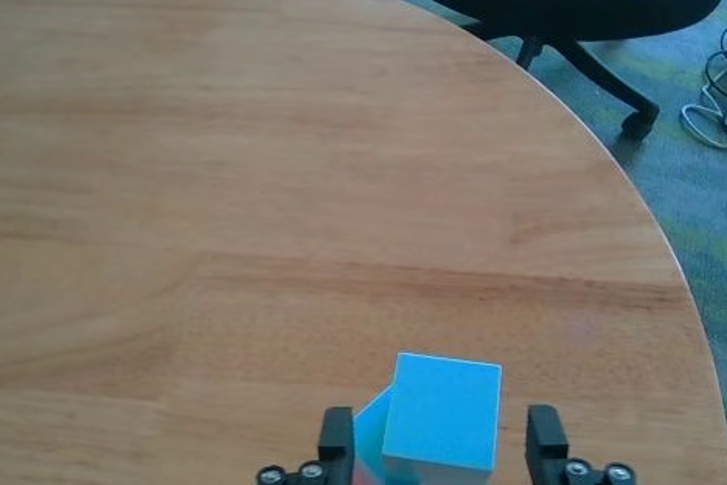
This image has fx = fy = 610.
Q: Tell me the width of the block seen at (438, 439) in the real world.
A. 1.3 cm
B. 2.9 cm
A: B.
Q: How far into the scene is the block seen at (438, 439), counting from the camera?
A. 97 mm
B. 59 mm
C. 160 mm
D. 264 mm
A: C.
